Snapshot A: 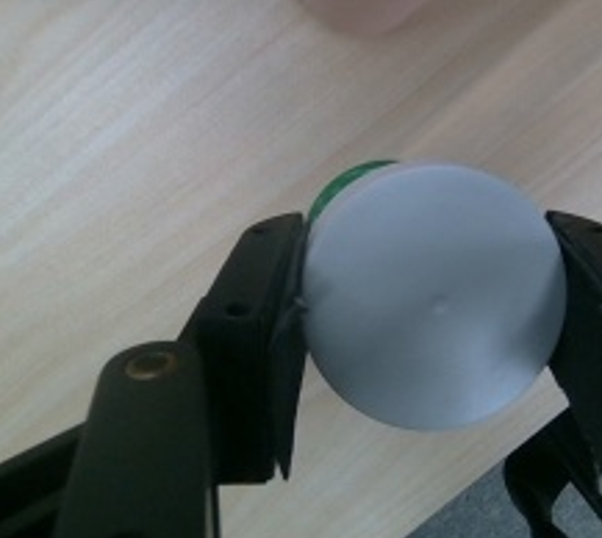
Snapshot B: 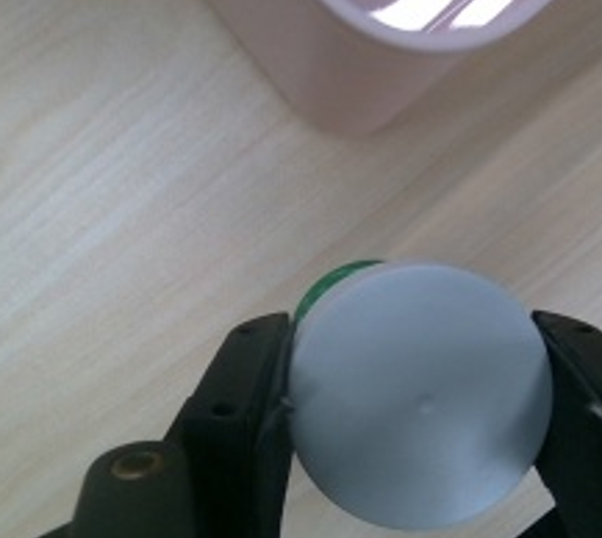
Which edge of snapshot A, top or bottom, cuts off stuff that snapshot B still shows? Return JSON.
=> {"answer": "top"}
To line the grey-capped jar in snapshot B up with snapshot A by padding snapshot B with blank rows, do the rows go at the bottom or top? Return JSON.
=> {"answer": "bottom"}
